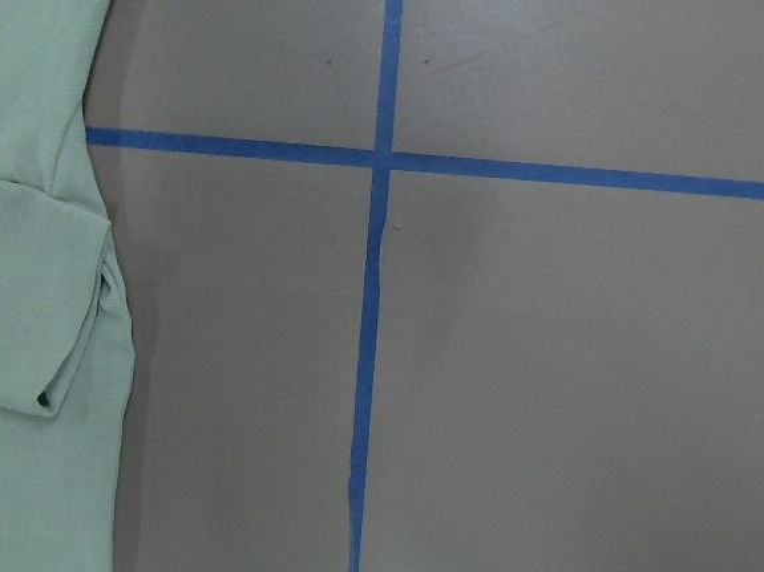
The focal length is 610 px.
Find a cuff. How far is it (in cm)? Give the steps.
Location: (47, 242)
Opposite edges: (49, 198), (49, 417)
Apparent size = 417 - 198 = 219 px
True size ≈ 12.1 cm
Depth = focal length * true size / apparent size = 610 * 12.1 / 219 = 33.7 cm
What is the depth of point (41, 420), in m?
0.342
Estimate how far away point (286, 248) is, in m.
0.348
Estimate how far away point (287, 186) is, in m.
0.347
